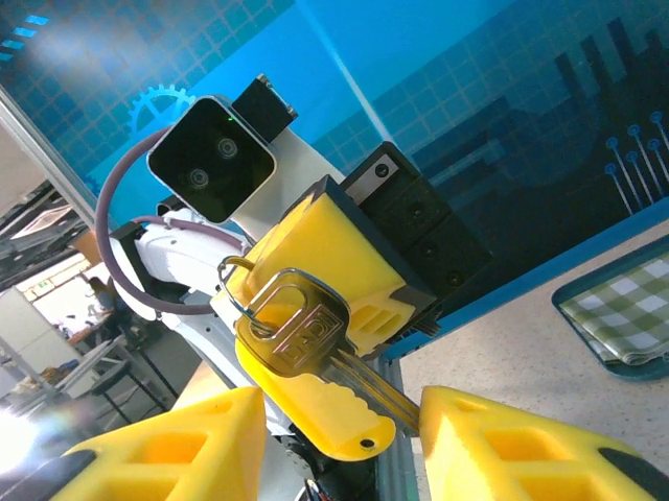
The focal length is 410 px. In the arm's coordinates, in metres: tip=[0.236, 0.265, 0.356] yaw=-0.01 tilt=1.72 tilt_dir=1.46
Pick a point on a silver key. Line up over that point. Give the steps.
Silver key: at (300, 318)
Going straight down, the gripper lands at: (342, 406)
Gap right in the image: about 0.004 m
Gap up in the image: about 0.001 m
Image right, in the arm's axes = (cos(yaw), sin(yaw)) = (cos(-0.01), sin(-0.01)) = (1.000, -0.010)
Image up, in the arm's axes = (-sin(yaw), cos(yaw)) = (0.010, 1.000)
Move = gap right * image right + gap up * image up = 0.004 * (1.000, -0.010) + 0.001 * (0.010, 1.000) = (0.004, 0.001) m
Goal = tip + move = (0.236, 0.265) + (0.004, 0.001) = (0.240, 0.266) m
Length of the move = sqrt(0.004^2 + 0.001^2) = 0.004 m
Lined up before the move (within 0.02 m)? 0.004 < 0.02, so yes
